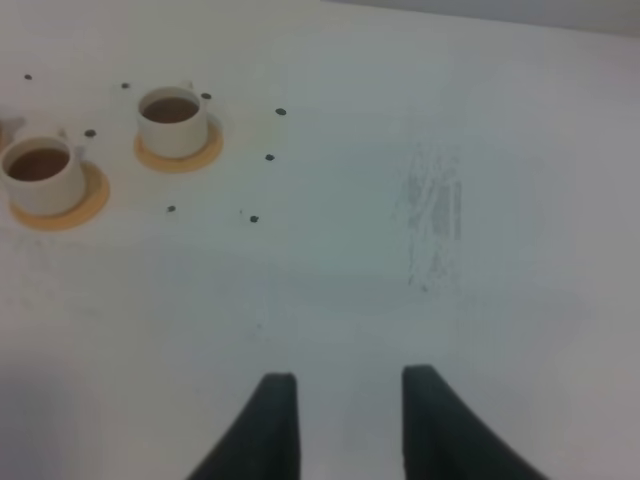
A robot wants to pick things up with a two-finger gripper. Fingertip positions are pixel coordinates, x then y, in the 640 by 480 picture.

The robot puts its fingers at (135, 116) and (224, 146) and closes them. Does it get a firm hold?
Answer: Yes

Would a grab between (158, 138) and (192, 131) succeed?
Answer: No

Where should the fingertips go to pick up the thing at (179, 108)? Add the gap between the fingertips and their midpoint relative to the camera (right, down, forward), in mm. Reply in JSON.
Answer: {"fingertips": [[127, 141], [221, 128]], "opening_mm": 74, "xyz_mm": [-113, -87, 479]}

